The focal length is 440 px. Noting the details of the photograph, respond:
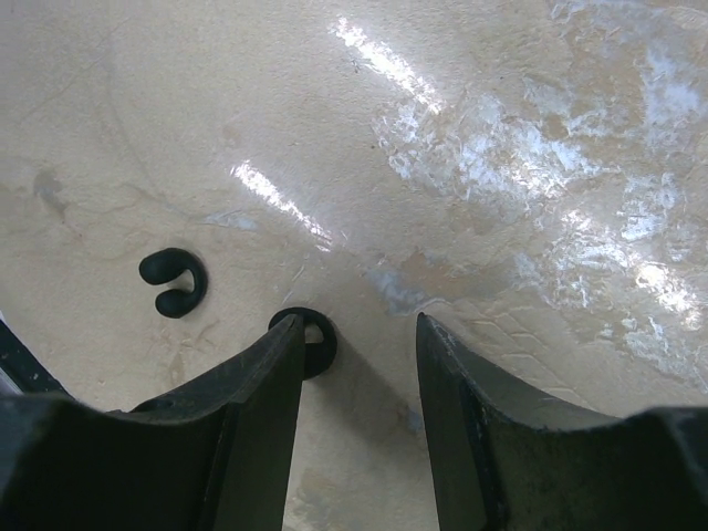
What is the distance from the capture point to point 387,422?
0.523 ft

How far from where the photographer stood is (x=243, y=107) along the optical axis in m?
0.16

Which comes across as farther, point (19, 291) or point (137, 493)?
point (19, 291)

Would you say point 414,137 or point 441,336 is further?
point 414,137

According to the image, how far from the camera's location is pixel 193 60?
0.544ft

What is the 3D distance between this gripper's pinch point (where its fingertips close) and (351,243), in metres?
0.03

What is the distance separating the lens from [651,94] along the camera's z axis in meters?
0.13

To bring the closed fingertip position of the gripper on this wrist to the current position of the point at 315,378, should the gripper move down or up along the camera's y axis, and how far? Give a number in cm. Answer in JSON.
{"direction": "down", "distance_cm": 2.3}

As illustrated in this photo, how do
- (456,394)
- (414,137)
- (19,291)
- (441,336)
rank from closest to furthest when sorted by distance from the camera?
(456,394), (441,336), (414,137), (19,291)

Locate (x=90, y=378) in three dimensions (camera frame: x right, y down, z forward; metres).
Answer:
(-0.124, 0.049, 0.196)

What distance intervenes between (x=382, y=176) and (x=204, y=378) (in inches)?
3.59

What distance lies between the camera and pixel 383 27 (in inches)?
5.73

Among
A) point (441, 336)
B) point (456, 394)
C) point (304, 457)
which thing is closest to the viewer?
point (456, 394)

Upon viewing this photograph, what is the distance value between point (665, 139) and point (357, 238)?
0.10 m

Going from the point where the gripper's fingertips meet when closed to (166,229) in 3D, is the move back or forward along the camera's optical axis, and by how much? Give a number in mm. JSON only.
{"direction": "forward", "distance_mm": 27}

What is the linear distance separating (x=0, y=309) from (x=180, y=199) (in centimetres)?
11.6

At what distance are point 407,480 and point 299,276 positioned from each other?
8.6cm

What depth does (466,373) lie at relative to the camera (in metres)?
0.09

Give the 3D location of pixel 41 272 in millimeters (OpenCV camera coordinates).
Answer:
(-147, 0, 197)

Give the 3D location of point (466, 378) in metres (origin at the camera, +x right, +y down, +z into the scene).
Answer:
(0.021, 0.022, 0.089)

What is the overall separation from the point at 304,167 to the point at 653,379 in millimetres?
135

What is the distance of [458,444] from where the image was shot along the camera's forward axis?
0.08m

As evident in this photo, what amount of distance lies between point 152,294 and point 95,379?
0.05 m

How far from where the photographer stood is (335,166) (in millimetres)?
155

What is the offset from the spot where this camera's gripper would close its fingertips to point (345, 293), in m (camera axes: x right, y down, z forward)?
(-0.005, -0.010, 0.010)

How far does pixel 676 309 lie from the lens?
13.1cm

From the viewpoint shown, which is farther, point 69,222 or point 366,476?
point 69,222
